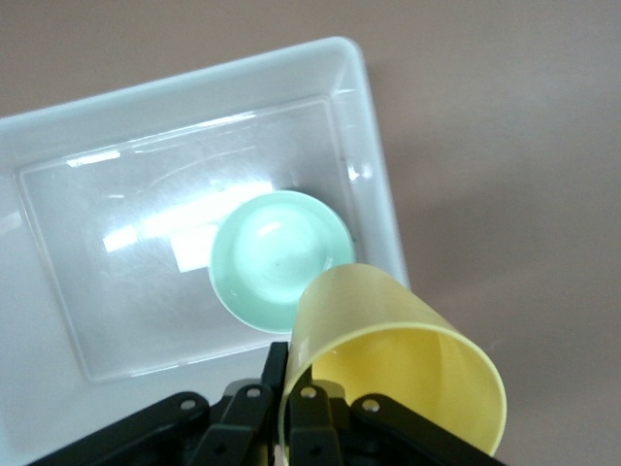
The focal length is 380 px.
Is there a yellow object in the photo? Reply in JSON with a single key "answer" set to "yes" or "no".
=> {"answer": "yes"}
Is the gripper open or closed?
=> Closed on the cup's wall
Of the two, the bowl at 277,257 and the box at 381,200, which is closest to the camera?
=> the box
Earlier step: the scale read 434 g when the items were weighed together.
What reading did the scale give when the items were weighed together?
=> The scale read 434 g.
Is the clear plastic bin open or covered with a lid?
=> Open, no lid
